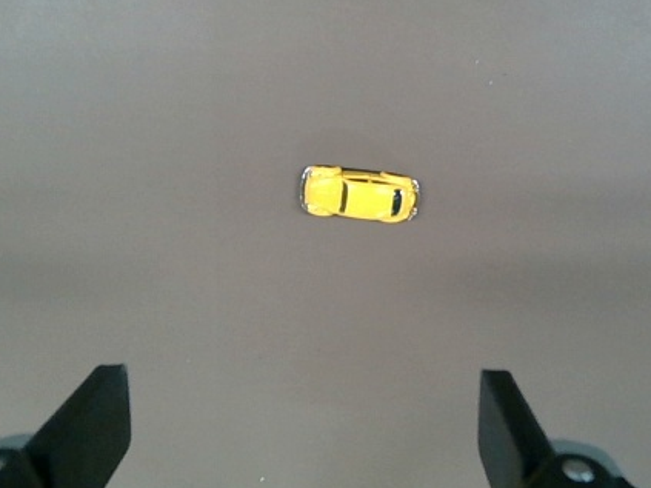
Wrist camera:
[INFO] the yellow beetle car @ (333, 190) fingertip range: 39 cm
